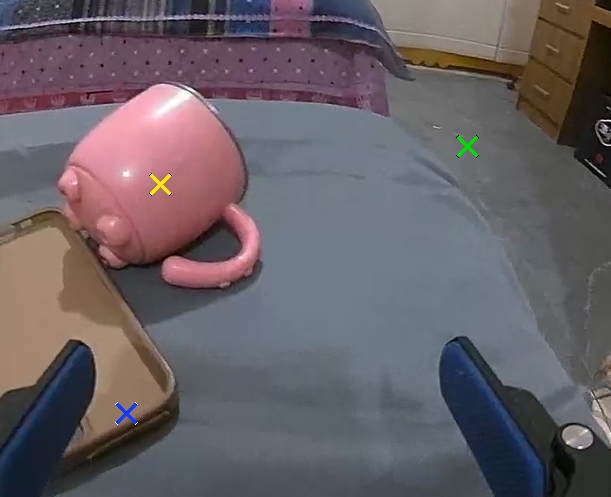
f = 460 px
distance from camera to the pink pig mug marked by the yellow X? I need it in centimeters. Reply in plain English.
The pink pig mug marked by the yellow X lies at roughly 18.9 centimetres from the camera.
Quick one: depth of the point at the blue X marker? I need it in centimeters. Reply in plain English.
In camera coordinates, the point at the blue X marker has a depth of 15.0 centimetres.
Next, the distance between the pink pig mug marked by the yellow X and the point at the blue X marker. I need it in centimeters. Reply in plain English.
The pink pig mug marked by the yellow X and the point at the blue X marker sit about 9.6 centimetres from each other.
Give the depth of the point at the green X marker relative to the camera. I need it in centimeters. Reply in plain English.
The depth at the point at the green X marker is 156.1 centimetres.
